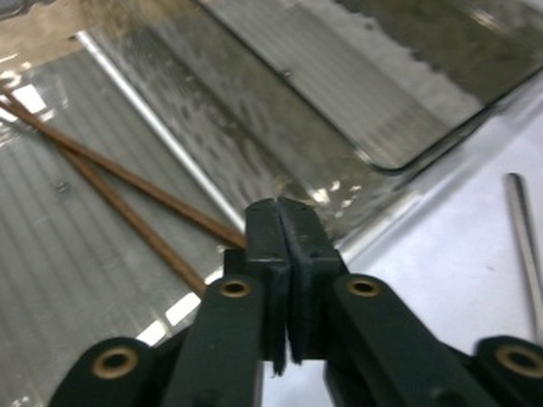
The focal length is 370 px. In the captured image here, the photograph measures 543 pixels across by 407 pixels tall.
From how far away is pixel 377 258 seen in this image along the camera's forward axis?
0.749 feet

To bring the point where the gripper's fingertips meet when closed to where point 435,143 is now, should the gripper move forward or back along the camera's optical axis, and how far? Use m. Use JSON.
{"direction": "forward", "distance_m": 0.061}

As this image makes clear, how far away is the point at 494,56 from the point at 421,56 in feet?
0.17

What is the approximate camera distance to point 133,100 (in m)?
0.25

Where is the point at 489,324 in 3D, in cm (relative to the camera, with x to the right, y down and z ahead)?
(12.5, 7.0, 22.0)

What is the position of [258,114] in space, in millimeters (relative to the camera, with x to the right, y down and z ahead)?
(-8, -51, 212)

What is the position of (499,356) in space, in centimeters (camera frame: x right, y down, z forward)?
(3.5, 2.4, 6.0)

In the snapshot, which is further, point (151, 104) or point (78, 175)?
point (151, 104)

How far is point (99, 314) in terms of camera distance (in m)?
0.18

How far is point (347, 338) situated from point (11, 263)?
7.55 inches

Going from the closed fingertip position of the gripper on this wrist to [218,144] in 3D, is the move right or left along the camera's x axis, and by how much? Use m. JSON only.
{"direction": "left", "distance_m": 0.030}

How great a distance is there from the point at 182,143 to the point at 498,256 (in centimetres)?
21.4

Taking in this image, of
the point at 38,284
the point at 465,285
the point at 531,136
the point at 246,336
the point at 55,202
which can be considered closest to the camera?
the point at 246,336

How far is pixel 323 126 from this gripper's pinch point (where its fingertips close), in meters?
0.08

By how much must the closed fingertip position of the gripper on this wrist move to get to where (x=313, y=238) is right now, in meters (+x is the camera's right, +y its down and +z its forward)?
(0.009, 0.001, -0.022)

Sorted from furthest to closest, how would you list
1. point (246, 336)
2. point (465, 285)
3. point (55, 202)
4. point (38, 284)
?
point (465, 285)
point (55, 202)
point (38, 284)
point (246, 336)

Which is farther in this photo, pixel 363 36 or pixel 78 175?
pixel 363 36

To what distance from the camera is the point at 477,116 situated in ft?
0.62

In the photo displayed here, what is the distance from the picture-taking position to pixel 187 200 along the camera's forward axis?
0.22m

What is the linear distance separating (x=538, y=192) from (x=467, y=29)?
0.13 metres

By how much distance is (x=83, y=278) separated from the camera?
0.19 m

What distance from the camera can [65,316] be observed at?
17.6cm

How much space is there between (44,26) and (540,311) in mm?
373

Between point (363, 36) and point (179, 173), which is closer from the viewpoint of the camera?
point (179, 173)

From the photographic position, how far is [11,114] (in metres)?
0.23

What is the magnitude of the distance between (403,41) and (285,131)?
0.502 ft

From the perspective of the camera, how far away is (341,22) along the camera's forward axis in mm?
321
